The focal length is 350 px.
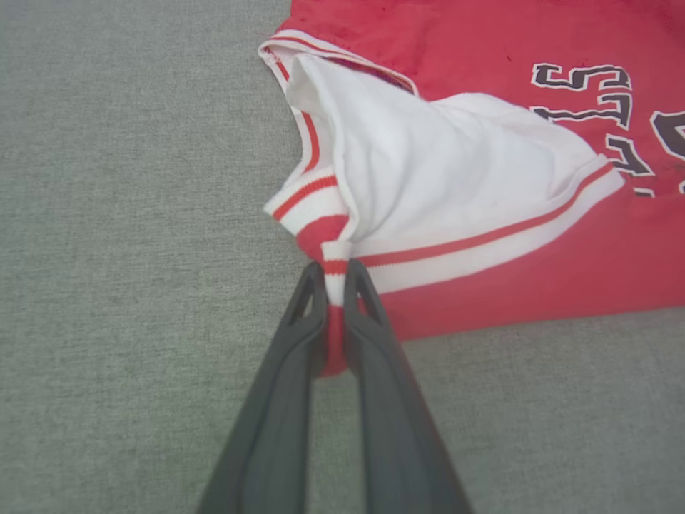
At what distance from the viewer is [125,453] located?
0.13 metres

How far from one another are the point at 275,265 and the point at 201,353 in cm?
4.7

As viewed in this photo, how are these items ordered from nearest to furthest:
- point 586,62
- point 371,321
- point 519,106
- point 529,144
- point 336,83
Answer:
point 371,321 < point 336,83 < point 529,144 < point 519,106 < point 586,62

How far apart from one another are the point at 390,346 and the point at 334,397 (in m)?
0.08

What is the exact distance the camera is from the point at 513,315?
152mm

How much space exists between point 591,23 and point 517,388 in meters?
0.26

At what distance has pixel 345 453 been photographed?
139 mm

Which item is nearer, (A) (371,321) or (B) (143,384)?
(A) (371,321)

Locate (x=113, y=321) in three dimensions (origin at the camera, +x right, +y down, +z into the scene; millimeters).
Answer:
(-96, 27, 147)

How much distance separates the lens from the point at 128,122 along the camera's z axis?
7.27 inches

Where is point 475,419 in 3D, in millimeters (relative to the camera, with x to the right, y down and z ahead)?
(55, 67, 145)

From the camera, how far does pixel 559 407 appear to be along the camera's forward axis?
148 mm

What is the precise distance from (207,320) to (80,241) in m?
0.07

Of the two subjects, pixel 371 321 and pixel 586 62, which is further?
pixel 586 62

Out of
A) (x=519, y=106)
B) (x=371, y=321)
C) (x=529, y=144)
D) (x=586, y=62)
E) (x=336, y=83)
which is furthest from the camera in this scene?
(x=586, y=62)

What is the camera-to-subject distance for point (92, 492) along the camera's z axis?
0.421 feet

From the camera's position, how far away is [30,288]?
5.93 inches

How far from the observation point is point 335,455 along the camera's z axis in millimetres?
138

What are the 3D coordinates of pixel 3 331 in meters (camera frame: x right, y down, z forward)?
(-0.142, 0.031, 0.144)

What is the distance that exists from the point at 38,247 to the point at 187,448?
11.3cm

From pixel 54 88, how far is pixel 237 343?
186 mm

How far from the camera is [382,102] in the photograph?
0.401 ft
